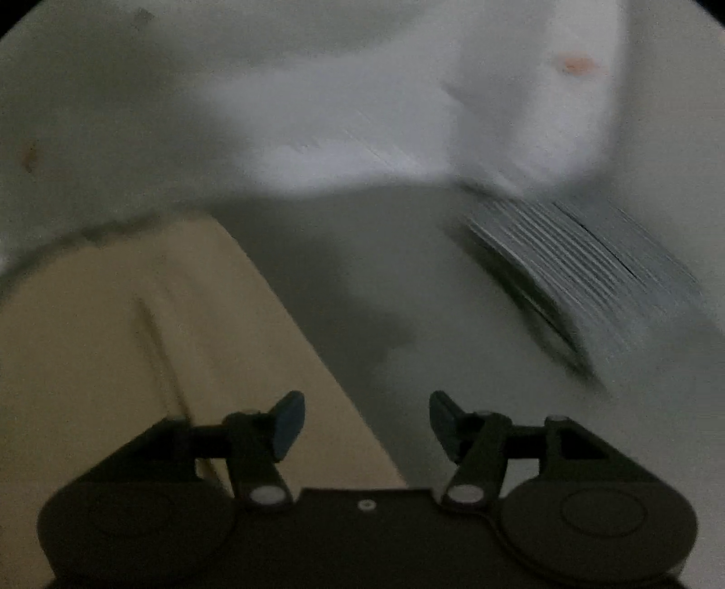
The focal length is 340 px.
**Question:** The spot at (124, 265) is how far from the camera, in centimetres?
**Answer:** approximately 32.0 cm

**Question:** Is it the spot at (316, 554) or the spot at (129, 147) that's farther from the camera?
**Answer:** the spot at (129, 147)

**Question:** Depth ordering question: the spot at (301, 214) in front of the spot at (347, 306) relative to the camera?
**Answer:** no

